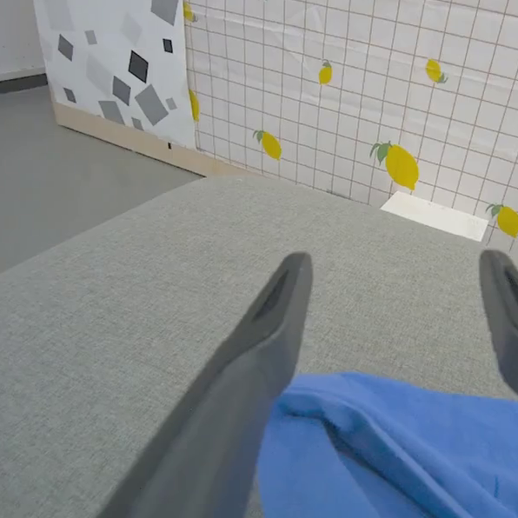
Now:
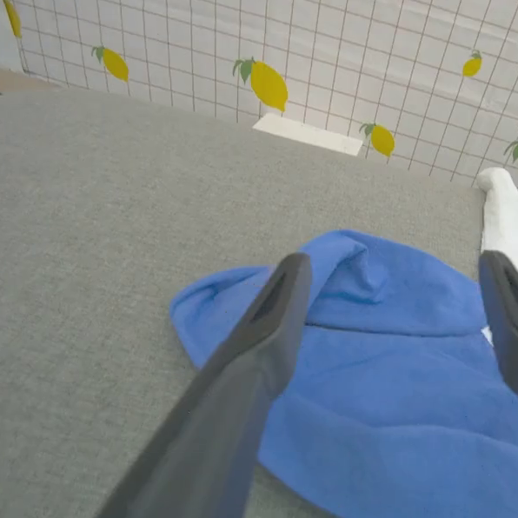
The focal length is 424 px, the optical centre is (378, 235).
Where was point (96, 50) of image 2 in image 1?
[257, 133]
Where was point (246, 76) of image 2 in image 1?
[382, 158]
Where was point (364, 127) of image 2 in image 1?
[491, 207]
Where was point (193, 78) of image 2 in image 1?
[334, 158]
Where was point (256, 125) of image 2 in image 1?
[387, 203]
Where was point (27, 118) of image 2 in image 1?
[220, 208]
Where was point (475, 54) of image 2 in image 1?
out of view
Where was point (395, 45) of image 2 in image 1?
out of view
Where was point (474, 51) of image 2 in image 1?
out of view
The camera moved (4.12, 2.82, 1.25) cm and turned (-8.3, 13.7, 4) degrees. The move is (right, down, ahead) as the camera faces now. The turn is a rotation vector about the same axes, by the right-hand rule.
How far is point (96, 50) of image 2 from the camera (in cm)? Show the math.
In image 1: (257, 133)
Lens distortion: too large to triangulate
Depth by eye: about 86.8 cm
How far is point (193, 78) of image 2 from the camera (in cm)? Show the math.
In image 1: (334, 158)
Lens distortion: small
With the camera's turn undone = (334, 158) rotated by (8.3, -13.7, -4) degrees = (215, 93)
Parallax in x = 215 - 193 = 22 px
Pixels from centre = 215 - 378 = -163 px
Depth = (focal length * move right - pixels from centre * move ahead) / parallax = (424 * 4.12 - (-163) * 1.25) / 22 = (1746.88 - (-203.75)) / 22 = 1950.63 / 22 = 88.7 cm
